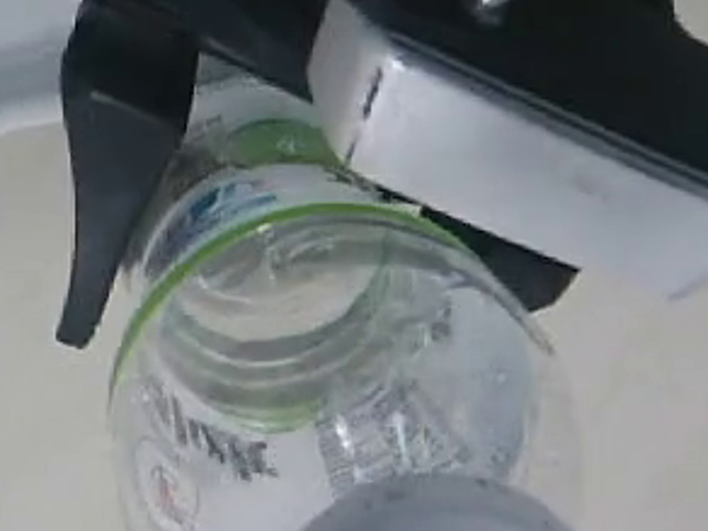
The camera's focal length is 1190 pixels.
what depth is the surface at 544,229 at
Use m. Roughly is fine. Leave out the unit.
Answer: 0.18
In terms of distance from the camera, does the surface at 151,413 exceed the surface at 40,76? (yes/no)
Answer: No.
Is the surface at 626,59 set back farther from the camera than the surface at 115,345? (yes/no)
Answer: No.
Camera-to-surface at 347,398 range, in m? Roughly is fine. Leave out the unit.
Answer: 0.17
How far into the scene is the surface at 25,241, counting from the camera, in m? Roughly is fine. Leave out the unit.
Answer: 0.32
In three-dimensional space, how far apart are the surface at 115,345 and the surface at 626,59, in m? Roughly is fine. Leave out the unit.
Answer: 0.20
What's the 3D distance the surface at 544,229 to the surface at 40,76, in m? Roughly is fine. Leave out the unit.
Answer: 0.17
